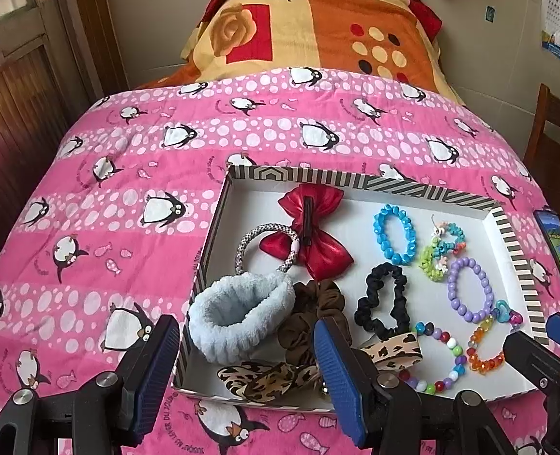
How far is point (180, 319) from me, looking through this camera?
23.1 centimeters
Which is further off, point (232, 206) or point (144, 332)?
point (232, 206)
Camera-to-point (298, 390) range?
19.2 centimeters
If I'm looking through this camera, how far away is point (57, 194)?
32.0 centimeters
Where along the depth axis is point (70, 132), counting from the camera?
41.2 centimeters
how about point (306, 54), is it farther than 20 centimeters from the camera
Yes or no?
yes
